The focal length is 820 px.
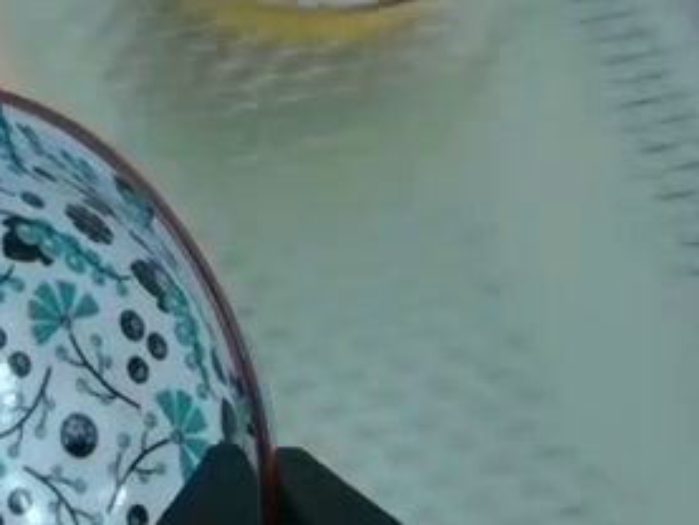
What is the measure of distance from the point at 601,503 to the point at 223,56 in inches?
10.72

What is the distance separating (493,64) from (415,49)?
40 millimetres

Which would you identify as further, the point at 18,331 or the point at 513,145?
the point at 513,145

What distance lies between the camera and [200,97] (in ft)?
1.34

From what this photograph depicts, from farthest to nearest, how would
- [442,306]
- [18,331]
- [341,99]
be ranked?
[341,99], [442,306], [18,331]

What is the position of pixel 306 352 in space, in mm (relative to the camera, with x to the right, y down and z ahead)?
(-20, 40, 368)

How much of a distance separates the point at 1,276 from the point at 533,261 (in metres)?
0.29

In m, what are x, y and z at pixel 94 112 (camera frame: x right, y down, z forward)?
(-0.125, -0.074, 0.395)

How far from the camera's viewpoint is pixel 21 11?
408 millimetres

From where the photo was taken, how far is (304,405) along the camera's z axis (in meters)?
0.36

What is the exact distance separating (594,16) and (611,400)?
0.671ft

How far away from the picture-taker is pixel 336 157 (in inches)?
16.11

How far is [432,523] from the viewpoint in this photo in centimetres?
35.0

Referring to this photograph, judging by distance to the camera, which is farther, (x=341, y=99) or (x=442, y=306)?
(x=341, y=99)

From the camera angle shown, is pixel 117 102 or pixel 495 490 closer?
pixel 495 490

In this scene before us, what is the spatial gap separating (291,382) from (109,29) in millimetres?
205

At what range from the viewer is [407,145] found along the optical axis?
41.9 centimetres

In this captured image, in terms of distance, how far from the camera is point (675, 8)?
48.2cm

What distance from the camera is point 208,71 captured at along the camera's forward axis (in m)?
0.41

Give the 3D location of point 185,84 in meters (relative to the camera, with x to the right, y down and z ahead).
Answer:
(-0.082, -0.089, 0.409)

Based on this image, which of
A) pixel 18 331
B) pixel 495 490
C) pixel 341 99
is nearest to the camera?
pixel 18 331

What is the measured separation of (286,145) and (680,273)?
7.59 inches

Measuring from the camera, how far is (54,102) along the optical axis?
1.287ft
